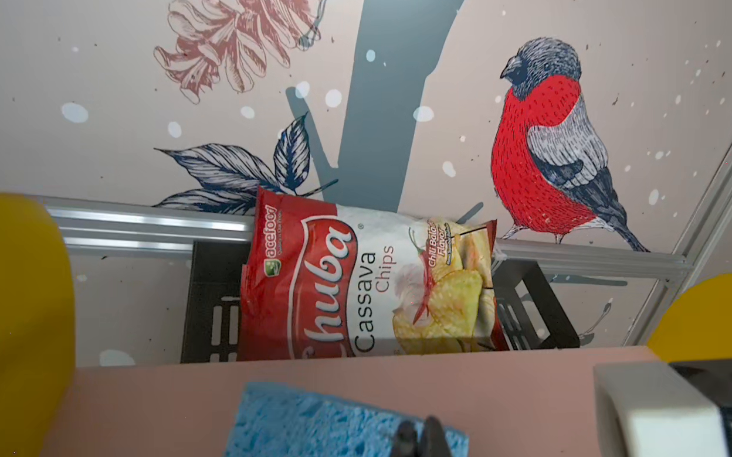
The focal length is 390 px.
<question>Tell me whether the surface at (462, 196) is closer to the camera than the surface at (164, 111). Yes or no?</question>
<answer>No</answer>
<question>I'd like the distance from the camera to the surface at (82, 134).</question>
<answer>36 cm</answer>
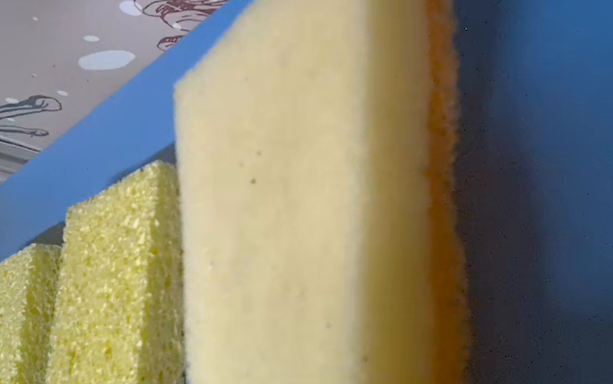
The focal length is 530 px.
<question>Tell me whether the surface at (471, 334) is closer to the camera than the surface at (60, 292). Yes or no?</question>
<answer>Yes</answer>
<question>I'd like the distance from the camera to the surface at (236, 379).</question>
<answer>10 cm</answer>
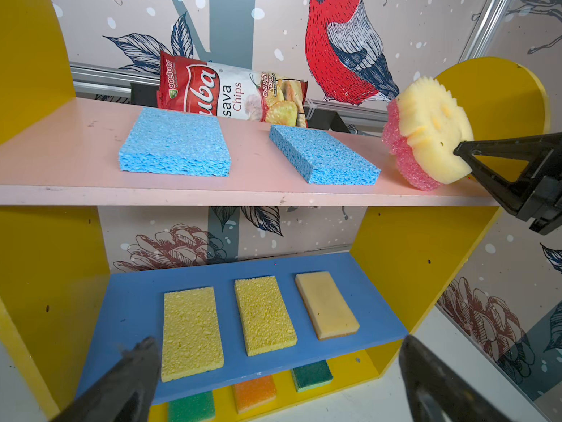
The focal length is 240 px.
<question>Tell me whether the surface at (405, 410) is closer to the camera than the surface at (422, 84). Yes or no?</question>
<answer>No</answer>
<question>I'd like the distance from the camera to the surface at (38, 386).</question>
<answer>22 cm</answer>
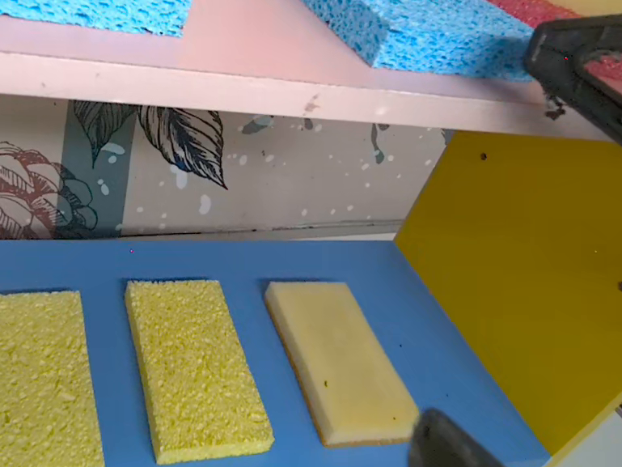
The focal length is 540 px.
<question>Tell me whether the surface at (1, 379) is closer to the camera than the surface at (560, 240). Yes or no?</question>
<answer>Yes</answer>
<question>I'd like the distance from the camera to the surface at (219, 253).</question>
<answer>50 cm</answer>
